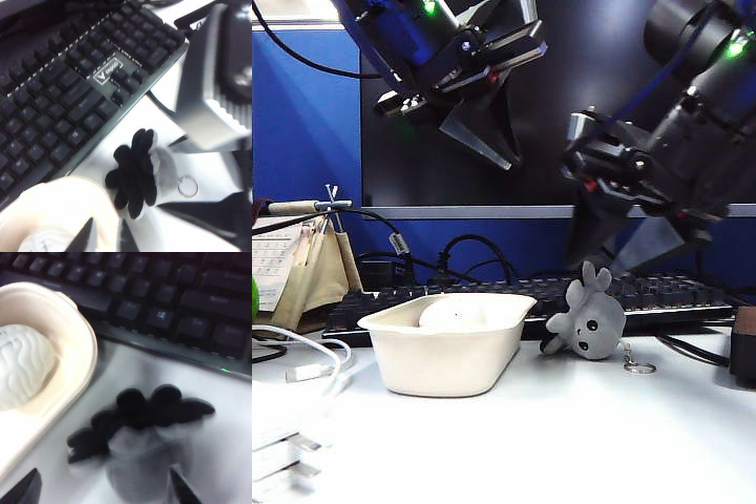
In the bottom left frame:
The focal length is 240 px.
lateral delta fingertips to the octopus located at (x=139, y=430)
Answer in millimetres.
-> 15 millimetres to the right
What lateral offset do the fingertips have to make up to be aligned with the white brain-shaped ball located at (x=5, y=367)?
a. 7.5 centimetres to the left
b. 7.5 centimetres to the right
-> a
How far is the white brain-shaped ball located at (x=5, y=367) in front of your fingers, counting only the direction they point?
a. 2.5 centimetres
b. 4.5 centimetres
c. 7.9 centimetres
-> c
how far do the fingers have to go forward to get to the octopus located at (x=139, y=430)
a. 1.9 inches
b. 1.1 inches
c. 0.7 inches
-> c
